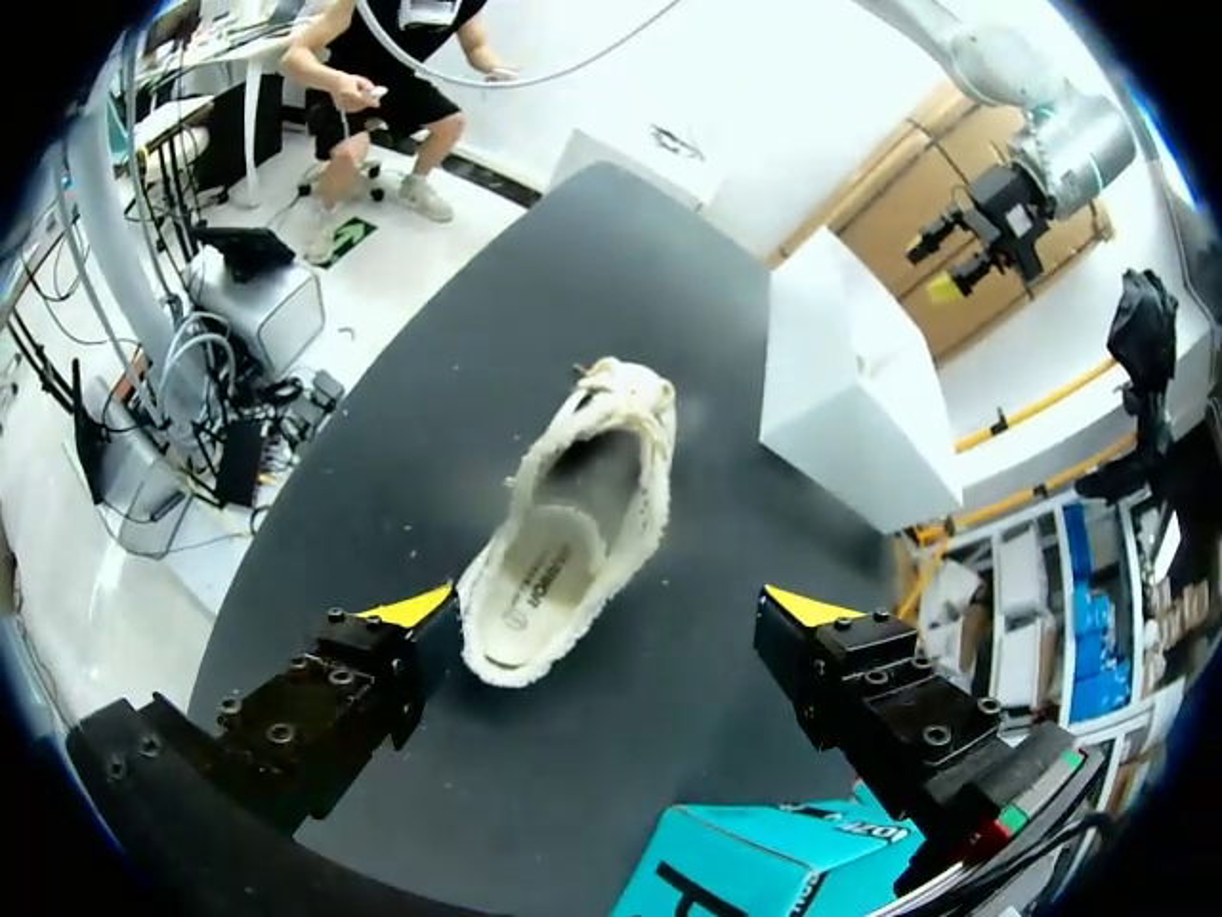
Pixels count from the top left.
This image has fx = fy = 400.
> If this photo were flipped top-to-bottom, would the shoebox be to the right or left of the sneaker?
right
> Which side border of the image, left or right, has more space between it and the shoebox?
left
